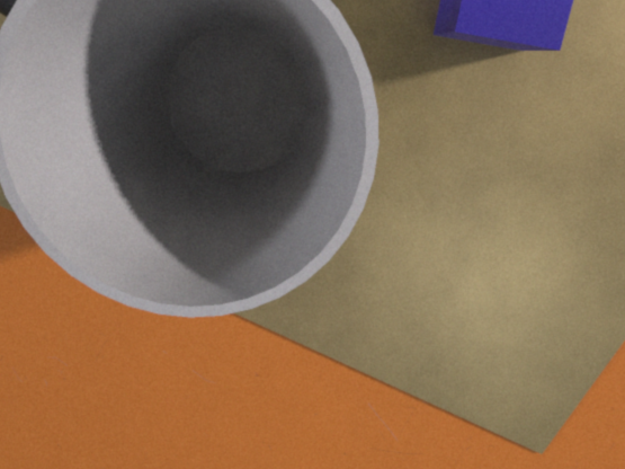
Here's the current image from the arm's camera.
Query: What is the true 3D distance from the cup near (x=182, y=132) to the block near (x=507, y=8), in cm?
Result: ~13.4cm
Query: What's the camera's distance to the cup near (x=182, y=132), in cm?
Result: ~25.1cm
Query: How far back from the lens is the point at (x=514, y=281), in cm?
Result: ~27.5cm
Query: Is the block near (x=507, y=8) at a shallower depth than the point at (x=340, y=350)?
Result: yep
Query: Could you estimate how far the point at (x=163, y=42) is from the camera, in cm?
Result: ~21.7cm
